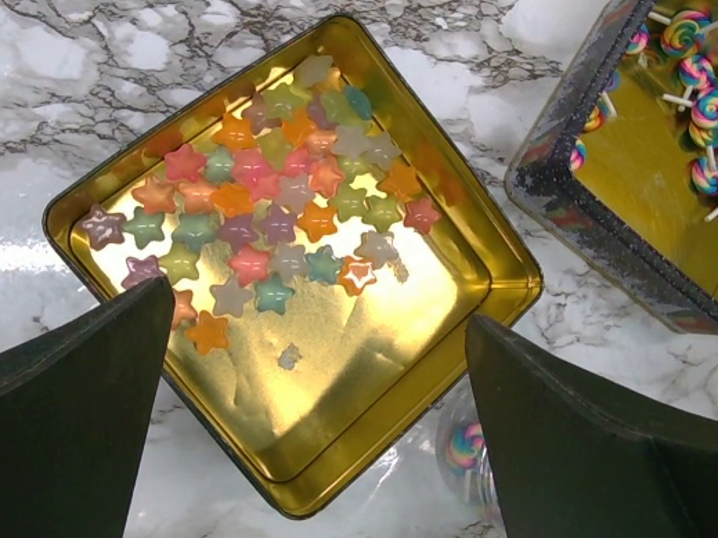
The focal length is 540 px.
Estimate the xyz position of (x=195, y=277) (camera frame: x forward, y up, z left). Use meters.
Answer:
(0.269, -0.004, 0.082)

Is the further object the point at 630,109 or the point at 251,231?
the point at 630,109

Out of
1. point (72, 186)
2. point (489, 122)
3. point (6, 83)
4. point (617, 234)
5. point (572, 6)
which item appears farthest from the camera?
point (572, 6)

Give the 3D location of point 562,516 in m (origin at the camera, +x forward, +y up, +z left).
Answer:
(0.088, -0.040, -0.033)

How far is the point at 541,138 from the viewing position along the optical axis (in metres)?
0.317

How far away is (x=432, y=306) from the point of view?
0.310m

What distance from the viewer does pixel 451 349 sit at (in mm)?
290

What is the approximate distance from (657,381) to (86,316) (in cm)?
35.6

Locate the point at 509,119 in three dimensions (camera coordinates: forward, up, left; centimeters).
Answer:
(33.8, 9.3, -9.3)

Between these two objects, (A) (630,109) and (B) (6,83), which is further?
(A) (630,109)

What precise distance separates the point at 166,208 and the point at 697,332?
12.83 inches

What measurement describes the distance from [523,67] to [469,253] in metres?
0.129

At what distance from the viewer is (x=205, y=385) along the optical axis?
27.0cm

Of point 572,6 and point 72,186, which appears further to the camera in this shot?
point 572,6

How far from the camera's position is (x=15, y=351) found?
0.098m

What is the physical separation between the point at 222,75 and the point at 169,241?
0.309 feet

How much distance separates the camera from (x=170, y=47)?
0.911 ft

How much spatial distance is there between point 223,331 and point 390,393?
94 mm

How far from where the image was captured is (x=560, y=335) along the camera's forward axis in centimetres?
33.9

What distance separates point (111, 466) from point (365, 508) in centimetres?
20.9

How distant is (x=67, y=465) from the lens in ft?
0.310

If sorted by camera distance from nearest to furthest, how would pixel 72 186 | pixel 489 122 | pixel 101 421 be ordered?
1. pixel 101 421
2. pixel 72 186
3. pixel 489 122

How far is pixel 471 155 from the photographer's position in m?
0.328
